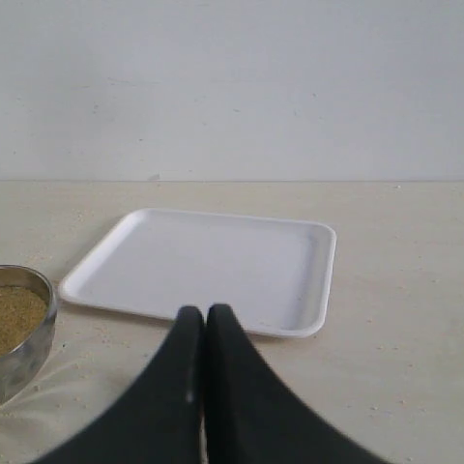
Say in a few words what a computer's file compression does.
Makes files take up less space

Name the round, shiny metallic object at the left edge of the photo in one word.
Bowl

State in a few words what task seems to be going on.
Possibly moving something between bowl and tray

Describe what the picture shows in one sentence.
A dark gripper points toward an empty white rectangular tray on a light tabletop, with a metal bowl holding something brownish partly visible at the left.

Tell me the along-axis distance from the gripper's tips to the tray near [210, 260].
Around 14.4 inches

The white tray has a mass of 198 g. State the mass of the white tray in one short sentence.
The white tray has a mass of 198 g.

